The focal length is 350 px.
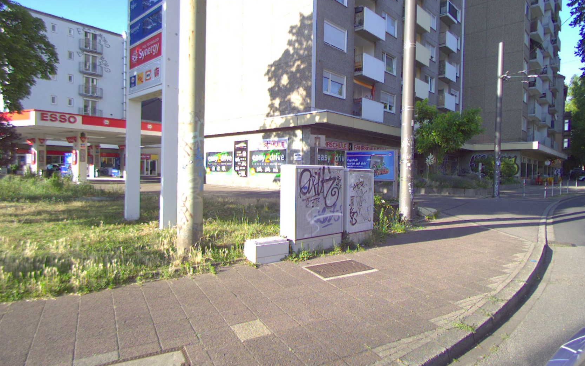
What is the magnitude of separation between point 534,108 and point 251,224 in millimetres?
42864

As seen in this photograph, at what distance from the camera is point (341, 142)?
21284mm

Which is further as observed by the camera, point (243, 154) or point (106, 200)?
point (243, 154)

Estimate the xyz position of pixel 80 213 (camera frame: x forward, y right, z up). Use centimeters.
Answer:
(827, -503, -69)

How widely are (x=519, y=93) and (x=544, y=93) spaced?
1202 cm

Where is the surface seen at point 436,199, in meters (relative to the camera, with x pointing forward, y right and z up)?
(15.39, 6.37, -0.71)

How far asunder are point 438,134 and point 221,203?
1546 cm

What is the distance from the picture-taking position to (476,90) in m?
36.2

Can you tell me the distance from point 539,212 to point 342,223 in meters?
11.1

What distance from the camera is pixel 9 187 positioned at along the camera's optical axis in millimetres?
12394

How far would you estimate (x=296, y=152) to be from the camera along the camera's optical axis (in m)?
19.9

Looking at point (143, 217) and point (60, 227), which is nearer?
point (60, 227)

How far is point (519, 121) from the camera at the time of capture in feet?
110

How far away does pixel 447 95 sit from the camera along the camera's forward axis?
31.8 meters

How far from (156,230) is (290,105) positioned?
49.2ft

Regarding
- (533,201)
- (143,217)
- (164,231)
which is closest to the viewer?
(164,231)

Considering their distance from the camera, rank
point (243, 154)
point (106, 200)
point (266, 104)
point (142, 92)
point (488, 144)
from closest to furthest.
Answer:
point (142, 92)
point (106, 200)
point (266, 104)
point (243, 154)
point (488, 144)

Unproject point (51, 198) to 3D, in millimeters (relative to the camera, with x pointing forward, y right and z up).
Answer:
(11471, -7922, -471)

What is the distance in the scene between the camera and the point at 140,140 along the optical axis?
790 centimetres

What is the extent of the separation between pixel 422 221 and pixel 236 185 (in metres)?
16.5

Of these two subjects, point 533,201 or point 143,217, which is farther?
point 533,201

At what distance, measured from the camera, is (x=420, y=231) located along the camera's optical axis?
7768mm

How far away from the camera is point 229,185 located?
24.4 metres
